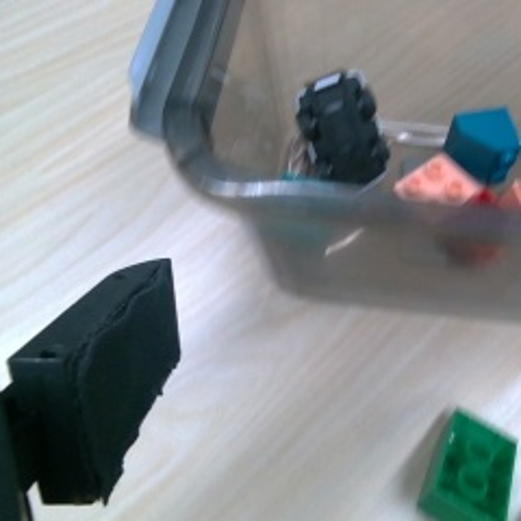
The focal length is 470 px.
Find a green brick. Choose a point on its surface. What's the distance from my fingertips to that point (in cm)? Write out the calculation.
Where the fingertips would meet: at (368, 287), depth ≈ 11.2 cm
Green brick: at (467, 463), depth ≈ 20.8 cm
Ahead = object depth - fingertip depth = 20.8 - 11.2 = 9.6 cm
Right of the fingertips ≈ 5.4 cm
Down from the fingertips ≈ 8.4 cm
Total distance = √(ahead² + right² + down²) = √(9.6² + 5.4² + 8.4²) = 13.9 cm
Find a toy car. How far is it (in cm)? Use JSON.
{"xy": [339, 124], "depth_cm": 25.3}
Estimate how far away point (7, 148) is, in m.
0.300
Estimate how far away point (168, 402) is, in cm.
23.6
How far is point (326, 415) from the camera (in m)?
0.234
